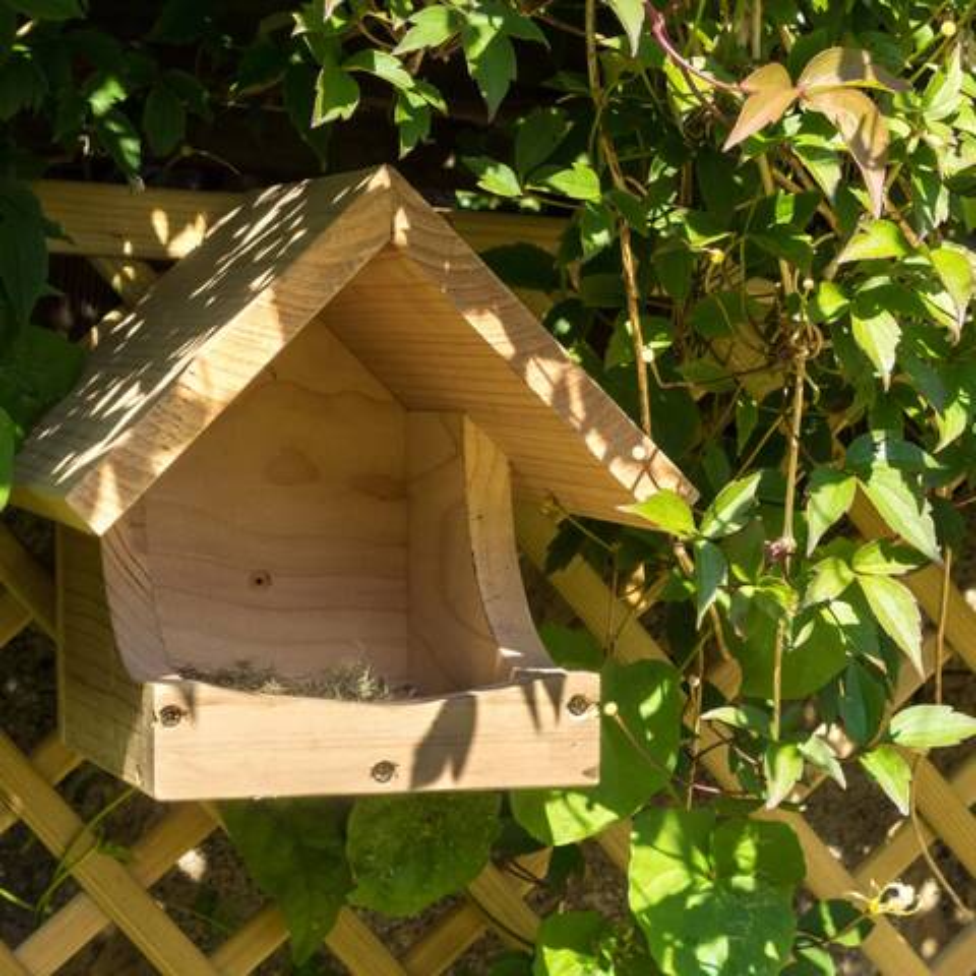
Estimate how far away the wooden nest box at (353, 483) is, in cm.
99.5
